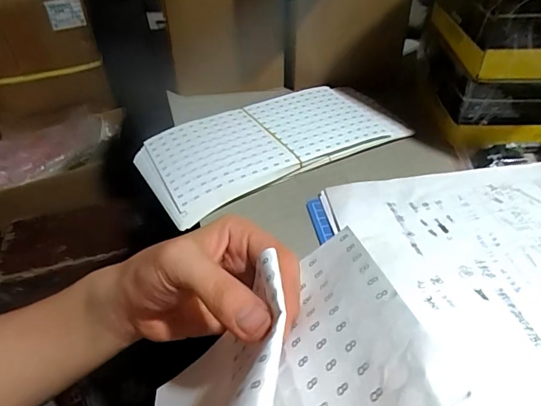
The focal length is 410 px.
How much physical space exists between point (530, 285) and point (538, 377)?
0.070 meters

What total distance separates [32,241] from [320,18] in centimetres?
66.4

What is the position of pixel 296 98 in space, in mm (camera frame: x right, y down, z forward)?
(31, -122, 475)

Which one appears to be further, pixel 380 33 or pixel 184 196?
pixel 380 33

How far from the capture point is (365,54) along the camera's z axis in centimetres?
51.2

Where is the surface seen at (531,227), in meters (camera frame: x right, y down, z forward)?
(0.211, 0.020, 0.330)

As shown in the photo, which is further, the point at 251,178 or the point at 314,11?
the point at 314,11

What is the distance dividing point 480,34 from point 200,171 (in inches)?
10.88

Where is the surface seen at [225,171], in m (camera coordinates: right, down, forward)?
(-0.043, -0.030, 0.391)

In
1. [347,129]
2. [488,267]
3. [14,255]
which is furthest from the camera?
[14,255]

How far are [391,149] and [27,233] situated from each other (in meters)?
0.708

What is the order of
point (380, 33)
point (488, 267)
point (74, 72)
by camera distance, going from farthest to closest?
1. point (74, 72)
2. point (380, 33)
3. point (488, 267)

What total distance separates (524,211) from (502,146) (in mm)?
88

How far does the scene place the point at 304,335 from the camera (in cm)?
19.6

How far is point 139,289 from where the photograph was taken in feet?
0.790

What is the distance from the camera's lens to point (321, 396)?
16.8 cm

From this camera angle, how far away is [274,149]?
0.408 m

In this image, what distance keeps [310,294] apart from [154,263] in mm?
89

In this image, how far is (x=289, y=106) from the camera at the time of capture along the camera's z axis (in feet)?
1.517

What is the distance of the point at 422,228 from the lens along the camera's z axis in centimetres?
33.4

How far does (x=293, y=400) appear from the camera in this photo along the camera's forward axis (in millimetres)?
178

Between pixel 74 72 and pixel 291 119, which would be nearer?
pixel 291 119

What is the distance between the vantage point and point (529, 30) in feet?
1.109
